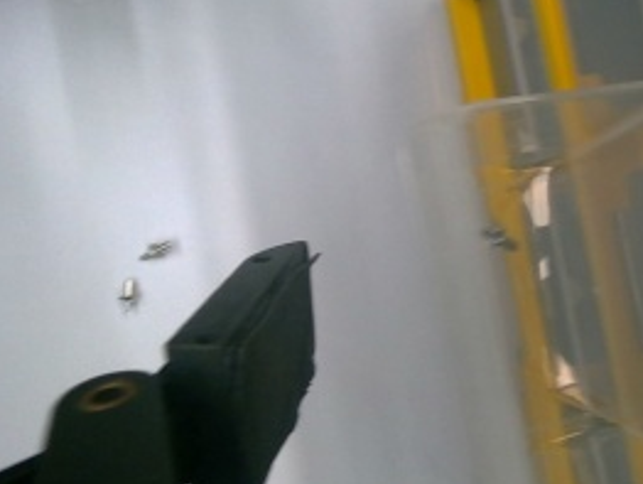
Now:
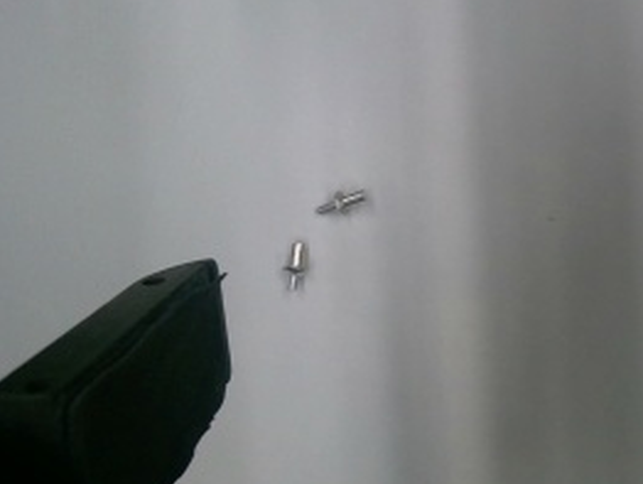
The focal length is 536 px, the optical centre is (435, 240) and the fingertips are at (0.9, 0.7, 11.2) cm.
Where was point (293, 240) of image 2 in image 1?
[125, 278]
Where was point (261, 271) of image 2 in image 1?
[105, 302]
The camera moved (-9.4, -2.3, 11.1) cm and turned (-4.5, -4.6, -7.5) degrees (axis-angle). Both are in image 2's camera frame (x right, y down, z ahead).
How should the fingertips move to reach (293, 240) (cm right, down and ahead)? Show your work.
In image 1: (125, 278)
Lens distortion: small
Without the rotation = (125, 278) rotated by (4.5, 4.6, 7.5) degrees = (180, 199)
Disparity in x = 180 - 293 = -113 px
Pixels from centre = 180 - 435 = -255 px
Depth = (focal length × move right - pixels from centre × move ahead) / disparity = (536 × (-9.4) - (-255) × 11.1) / (-113) = (-5038.4 - (-2830.5)) / (-113) = -2207.9 / (-113) = 19.5 cm
Right of the camera = (x - centre x) × depth / focal length = (293 - 435) × 19.5 / 536 = -5.2 cm
Down from the camera = (y - centre y) × depth / focal length = (240 - 240) × 19.5 / 536 = 0.0 cm
From the fingertips = (right, down, depth) - fingertips = (-5.2, 0.0, 19.5) - (0.9, 0.7, 11.2) = (-6.1, -0.7, 8.3) cm
Between the fingers? no
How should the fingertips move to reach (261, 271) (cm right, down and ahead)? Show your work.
In image 1: (105, 302)
Lens distortion: small
Without the rotation = (105, 302) rotated by (4.5, 4.6, 7.5) degrees = (160, 219)
Disparity in x = 160 - 261 = -101 px
Pixels from centre = 160 - 435 = -275 px
Depth = (focal length × move right - pixels from centre × move ahead) / disparity = (536 × (-9.4) - (-275) × 11.1) / (-101) = (-5038.4 - (-3052.5)) / (-101) = -1985.9 / (-101) = 19.7 cm
Right of the camera = (x - centre x) × depth / focal length = (261 - 435) × 19.7 / 536 = -6.4 cm
Down from the camera = (y - centre y) × depth / focal length = (271 - 240) × 19.7 / 536 = 1.1 cm
From the fingertips = (right, down, depth) - fingertips = (-6.4, 1.1, 19.7) - (0.9, 0.7, 11.2) = (-7.3, 0.4, 8.5) cm
Between the fingers? no
